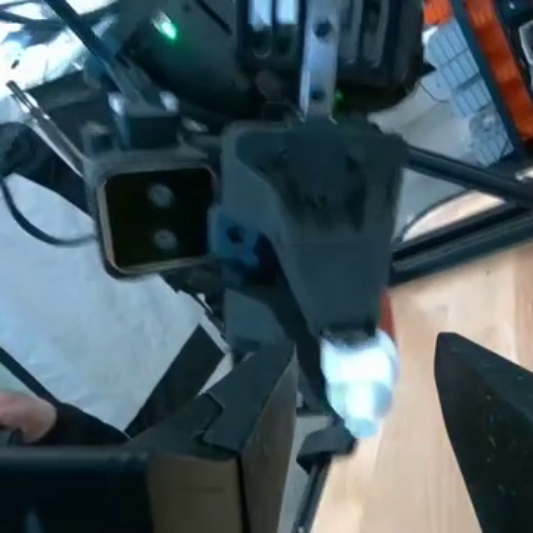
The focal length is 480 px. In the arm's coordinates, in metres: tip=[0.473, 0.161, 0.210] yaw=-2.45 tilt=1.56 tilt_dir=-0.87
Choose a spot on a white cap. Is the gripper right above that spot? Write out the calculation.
White cap: pixel (356, 376)
Where the gripper would land: (370, 352)
Error right in the image ≈ -0.004 m
Error up in the image ≈ -0.005 m
Image right, in the arm's axes = (cos(yaw), sin(yaw)) = (cos(-2.45), sin(-2.45)) = (-0.770, -0.638)
Image up, in the arm's axes = (-sin(yaw), cos(yaw)) = (0.638, -0.770)
Move = error right · image right + error up · image up = -0.004 · (-0.770, -0.638) + (-0.005) · (0.638, -0.770) = (0.000, 0.006) m
Target = tip + move = (0.473, 0.161) + (0.000, 0.006) = (0.473, 0.167) m
Distance to move = √(0.000² + 0.006²) = 0.006 m
Lined up (within 0.02 m)? 0.006 < 0.02, so yes
